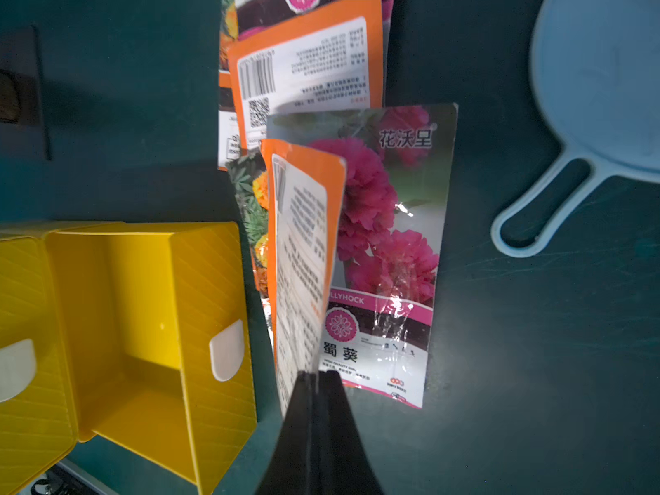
**Report the depth value at the spot at pixel (34, 458).
Options: 21.4 centimetres | 39.9 centimetres | 139.3 centimetres | 74.6 centimetres**
21.4 centimetres

**Figure out whether the spot at pixel (95, 401) or the spot at pixel (442, 438) is nearer the camera.
Options: the spot at pixel (442, 438) | the spot at pixel (95, 401)**
the spot at pixel (442, 438)

**What's the distance from my viewpoint to the spot at pixel (537, 403)?
Options: 51.9 centimetres | 89.6 centimetres | 30.1 centimetres | 17.4 centimetres**
17.4 centimetres

**Which object, the spot at pixel (391, 355) or the spot at pixel (149, 439), has more distance to the camera?
Options: the spot at pixel (391, 355) | the spot at pixel (149, 439)**
the spot at pixel (149, 439)

**Would you say the spot at pixel (559, 293) lies more than 25 centimetres from where the camera is?
Options: No | Yes**
No

**The spot at pixel (391, 355) from the spot at pixel (442, 438), distance?
Options: 13.4 centimetres | 3.3 centimetres | 27.1 centimetres | 6.6 centimetres**
6.6 centimetres

**Based on this photo, what's the distance between the spot at pixel (559, 293) and the spot at pixel (149, 439)?
Options: 8.0 centimetres | 12.8 centimetres | 32.9 centimetres | 20.6 centimetres**
32.9 centimetres

